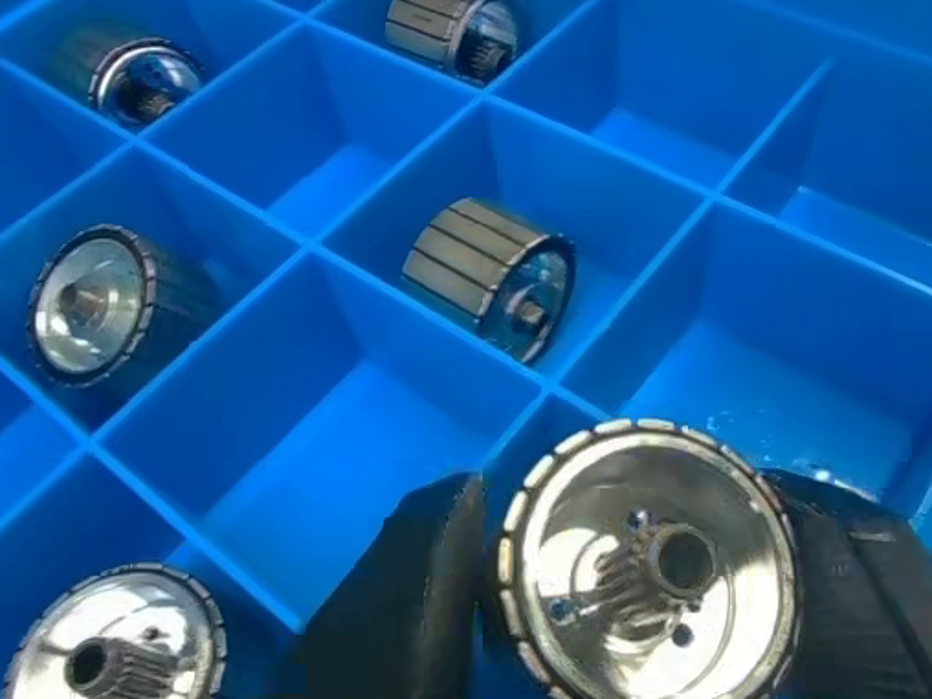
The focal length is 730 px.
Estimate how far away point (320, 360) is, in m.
0.149
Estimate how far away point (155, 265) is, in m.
0.146
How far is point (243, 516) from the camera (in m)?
0.142
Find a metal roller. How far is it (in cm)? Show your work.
Pixel: (646, 575)
Endpoints: (496, 582), (797, 582)
Apparent size = 797 - 496 = 301 px
Actual size ≈ 3.7 cm
Depth = focal length * actual size / apparent size = 730 * 3.7 / 301 = 9.0 cm
